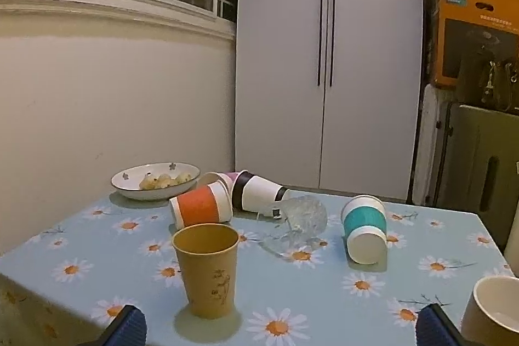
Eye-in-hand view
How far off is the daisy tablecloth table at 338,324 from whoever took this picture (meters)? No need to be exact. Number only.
0.34
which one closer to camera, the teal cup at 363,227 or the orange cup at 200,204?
teal cup
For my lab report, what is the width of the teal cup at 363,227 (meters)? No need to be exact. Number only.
0.06
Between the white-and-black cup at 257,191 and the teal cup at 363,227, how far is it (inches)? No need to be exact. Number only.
8
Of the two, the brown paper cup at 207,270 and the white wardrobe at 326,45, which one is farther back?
white wardrobe
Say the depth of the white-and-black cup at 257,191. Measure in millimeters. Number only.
581
